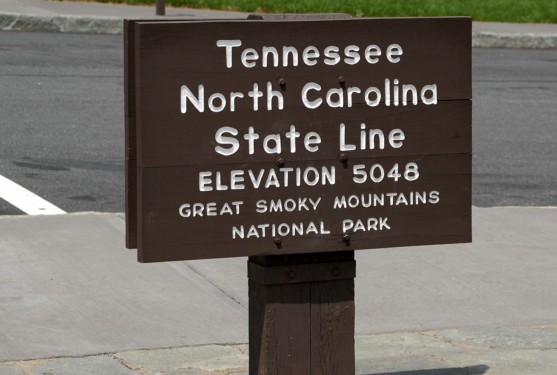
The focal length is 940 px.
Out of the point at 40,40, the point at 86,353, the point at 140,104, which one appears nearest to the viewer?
the point at 140,104

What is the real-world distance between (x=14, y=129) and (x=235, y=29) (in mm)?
6768

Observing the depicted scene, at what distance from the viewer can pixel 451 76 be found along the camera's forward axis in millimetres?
3313

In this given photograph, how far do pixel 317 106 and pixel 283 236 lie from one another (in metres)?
0.46

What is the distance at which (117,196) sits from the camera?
7.32 meters

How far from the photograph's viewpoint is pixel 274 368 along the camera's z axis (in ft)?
11.2

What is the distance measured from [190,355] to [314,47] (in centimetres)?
173

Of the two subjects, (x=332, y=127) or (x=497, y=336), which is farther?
(x=497, y=336)

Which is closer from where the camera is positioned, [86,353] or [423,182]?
[423,182]

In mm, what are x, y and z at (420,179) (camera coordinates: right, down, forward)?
(503, -29, 3325)

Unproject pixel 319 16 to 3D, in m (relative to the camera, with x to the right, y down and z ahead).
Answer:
(0.14, -0.60, 3.26)

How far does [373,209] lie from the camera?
3.29 metres

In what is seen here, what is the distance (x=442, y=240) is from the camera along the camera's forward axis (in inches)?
134

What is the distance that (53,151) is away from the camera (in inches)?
338

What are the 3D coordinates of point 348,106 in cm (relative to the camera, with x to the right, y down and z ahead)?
(24, -28, 321)

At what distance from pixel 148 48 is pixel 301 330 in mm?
1166

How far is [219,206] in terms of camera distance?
3101 mm

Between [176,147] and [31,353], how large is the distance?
5.35ft

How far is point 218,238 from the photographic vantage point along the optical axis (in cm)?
312

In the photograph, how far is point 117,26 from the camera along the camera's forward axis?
50.9 feet

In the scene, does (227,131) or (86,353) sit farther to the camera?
(86,353)

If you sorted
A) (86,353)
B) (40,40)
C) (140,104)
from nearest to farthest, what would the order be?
(140,104) < (86,353) < (40,40)

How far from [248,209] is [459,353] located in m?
1.71
